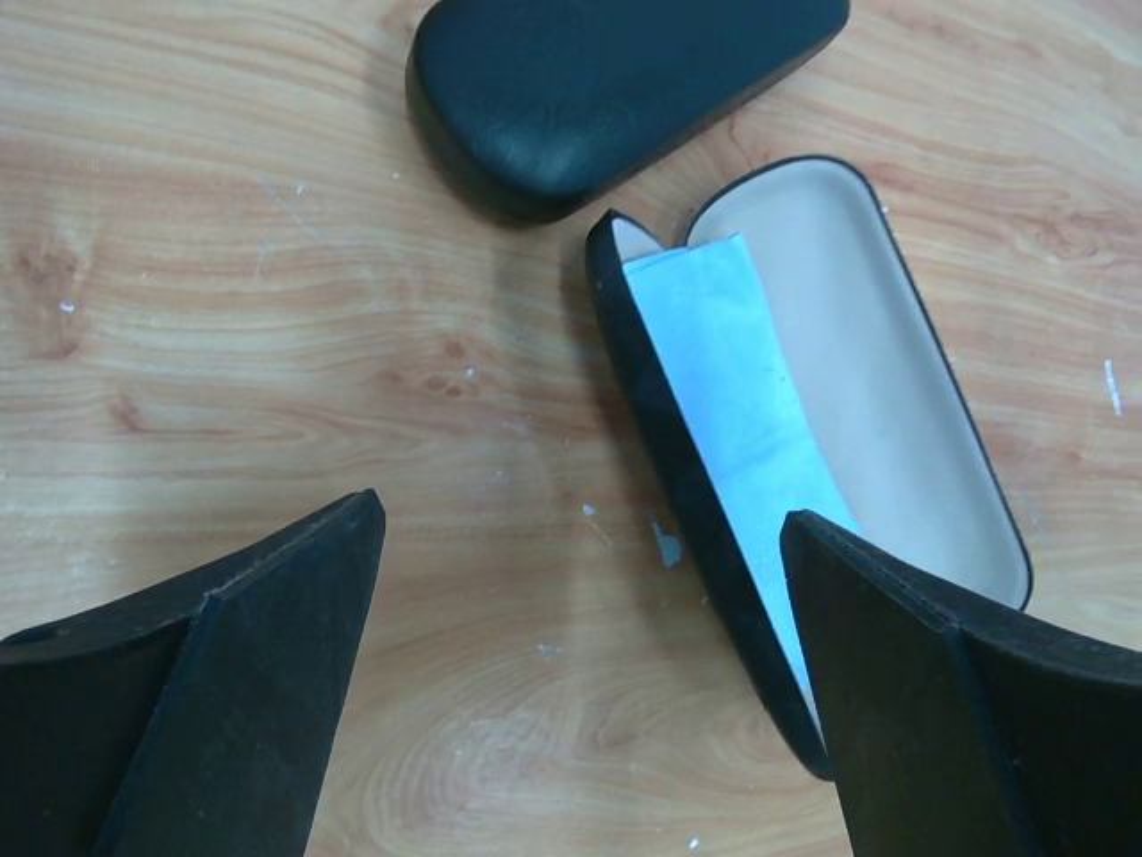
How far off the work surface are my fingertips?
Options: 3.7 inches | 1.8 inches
1.8 inches
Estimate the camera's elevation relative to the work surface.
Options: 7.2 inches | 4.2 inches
7.2 inches
